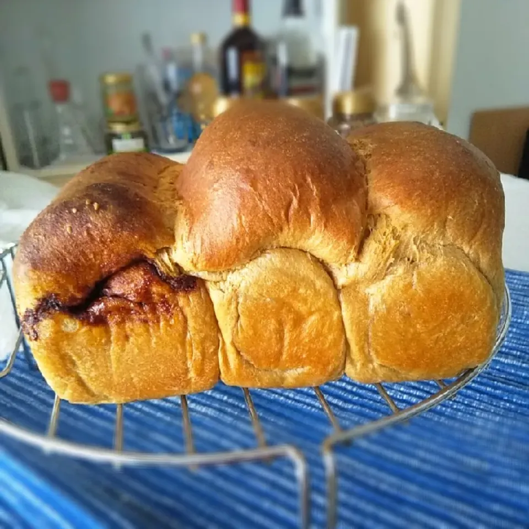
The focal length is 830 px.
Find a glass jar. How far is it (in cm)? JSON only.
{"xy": [352, 111], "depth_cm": 123.1}
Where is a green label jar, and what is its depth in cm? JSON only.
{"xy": [125, 138], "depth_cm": 128.4}
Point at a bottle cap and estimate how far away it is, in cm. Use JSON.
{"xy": [354, 102], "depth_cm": 122.8}
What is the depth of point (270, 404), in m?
0.87
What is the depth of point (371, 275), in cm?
77.5
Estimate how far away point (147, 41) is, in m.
1.41
